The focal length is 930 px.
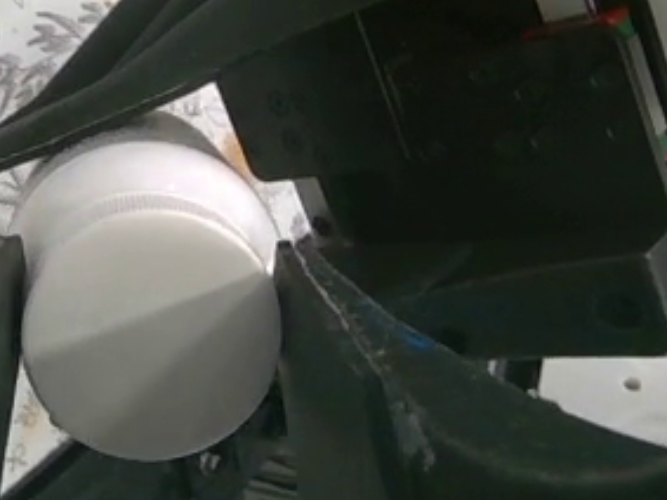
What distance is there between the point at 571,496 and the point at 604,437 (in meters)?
0.03

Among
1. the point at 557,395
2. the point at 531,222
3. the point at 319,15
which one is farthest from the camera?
the point at 557,395

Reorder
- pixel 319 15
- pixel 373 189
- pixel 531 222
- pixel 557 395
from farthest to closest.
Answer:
pixel 557 395 → pixel 373 189 → pixel 531 222 → pixel 319 15

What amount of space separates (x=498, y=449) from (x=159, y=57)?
114mm

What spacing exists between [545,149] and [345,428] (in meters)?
0.10

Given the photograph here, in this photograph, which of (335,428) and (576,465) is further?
(335,428)

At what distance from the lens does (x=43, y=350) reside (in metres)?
0.13

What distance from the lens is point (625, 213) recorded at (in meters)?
0.18

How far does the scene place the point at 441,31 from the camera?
0.19 m

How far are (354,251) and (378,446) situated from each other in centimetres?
13.9

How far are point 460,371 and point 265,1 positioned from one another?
0.09 metres

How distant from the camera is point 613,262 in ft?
0.57

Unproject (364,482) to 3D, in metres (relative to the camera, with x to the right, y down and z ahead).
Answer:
(0.002, 0.022, 0.091)

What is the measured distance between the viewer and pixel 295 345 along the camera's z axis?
12.8 centimetres

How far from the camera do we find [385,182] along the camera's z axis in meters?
0.21

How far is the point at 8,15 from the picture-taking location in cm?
32.8

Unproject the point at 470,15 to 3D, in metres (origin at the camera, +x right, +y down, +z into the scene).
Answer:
(0.026, -0.046, 0.186)

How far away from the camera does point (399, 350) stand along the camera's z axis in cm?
10.2

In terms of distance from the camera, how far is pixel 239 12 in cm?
16.7

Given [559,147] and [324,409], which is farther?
[559,147]

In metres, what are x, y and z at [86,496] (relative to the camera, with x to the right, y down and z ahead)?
(-0.103, 0.103, 0.386)

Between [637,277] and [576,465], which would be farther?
[637,277]

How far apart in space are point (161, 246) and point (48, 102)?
0.07 meters
